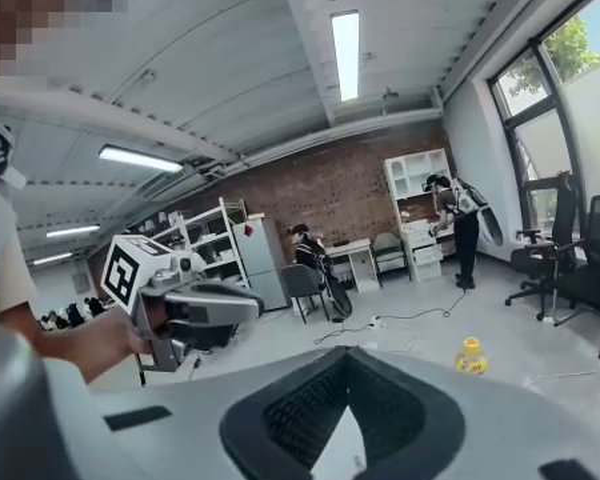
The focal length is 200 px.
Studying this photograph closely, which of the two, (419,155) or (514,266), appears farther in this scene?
(419,155)

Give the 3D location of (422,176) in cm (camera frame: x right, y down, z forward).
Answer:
(191.2, -105.9, 277.0)

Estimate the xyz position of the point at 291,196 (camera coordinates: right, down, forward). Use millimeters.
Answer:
(-167, -783, 3665)

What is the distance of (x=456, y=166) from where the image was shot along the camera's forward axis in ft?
8.973

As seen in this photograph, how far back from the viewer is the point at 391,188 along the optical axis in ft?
9.620

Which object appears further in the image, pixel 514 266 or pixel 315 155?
pixel 315 155

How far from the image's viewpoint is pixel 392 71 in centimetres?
201.1

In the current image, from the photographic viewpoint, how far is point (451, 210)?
5.760 feet

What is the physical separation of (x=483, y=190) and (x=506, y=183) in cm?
47.4

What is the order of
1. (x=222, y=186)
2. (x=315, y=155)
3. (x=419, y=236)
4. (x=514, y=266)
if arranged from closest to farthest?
1. (x=514, y=266)
2. (x=419, y=236)
3. (x=315, y=155)
4. (x=222, y=186)

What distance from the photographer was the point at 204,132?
9.203 ft

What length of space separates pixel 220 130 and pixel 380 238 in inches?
119.68

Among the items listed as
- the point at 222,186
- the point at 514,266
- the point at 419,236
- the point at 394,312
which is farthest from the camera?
the point at 222,186

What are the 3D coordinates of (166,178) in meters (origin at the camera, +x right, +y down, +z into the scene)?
(-2.435, -1.099, 3.400)

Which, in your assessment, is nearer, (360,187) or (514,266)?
(514,266)

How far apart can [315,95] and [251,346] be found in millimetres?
3388

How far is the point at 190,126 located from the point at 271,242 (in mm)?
2081

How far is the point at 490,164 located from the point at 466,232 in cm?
118.5

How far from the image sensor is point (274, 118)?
2.883 m

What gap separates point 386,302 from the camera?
92.20 inches

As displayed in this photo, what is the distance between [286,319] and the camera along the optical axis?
287.7 centimetres

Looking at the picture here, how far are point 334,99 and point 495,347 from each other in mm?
3499

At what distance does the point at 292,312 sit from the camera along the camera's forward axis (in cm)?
304.3
